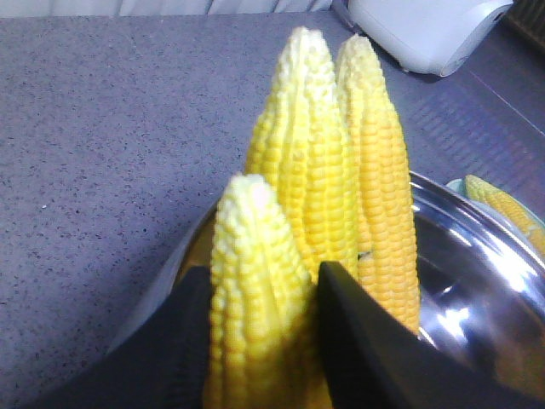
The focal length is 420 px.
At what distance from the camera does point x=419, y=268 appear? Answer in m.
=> Estimated at 0.261 m.
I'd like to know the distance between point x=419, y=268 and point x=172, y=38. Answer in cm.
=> About 37.5 cm.
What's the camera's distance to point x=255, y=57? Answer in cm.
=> It's about 54.5 cm away.
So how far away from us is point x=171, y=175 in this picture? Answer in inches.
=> About 13.9 in from the camera.
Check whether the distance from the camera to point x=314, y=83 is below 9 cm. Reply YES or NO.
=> NO
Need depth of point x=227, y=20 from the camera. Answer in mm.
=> 574 mm.
